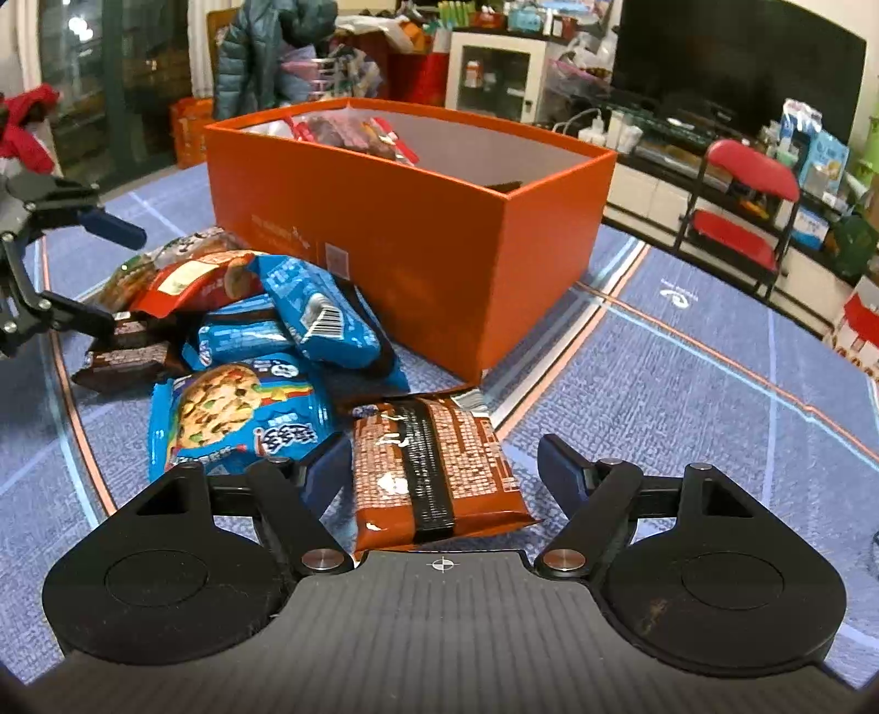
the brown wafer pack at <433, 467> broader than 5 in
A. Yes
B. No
B

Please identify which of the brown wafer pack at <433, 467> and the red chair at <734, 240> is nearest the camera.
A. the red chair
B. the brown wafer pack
B

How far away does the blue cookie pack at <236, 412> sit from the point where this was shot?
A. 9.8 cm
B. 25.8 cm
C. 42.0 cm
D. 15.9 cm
D

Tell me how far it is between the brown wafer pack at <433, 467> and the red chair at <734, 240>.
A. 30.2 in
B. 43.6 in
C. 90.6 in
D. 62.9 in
B

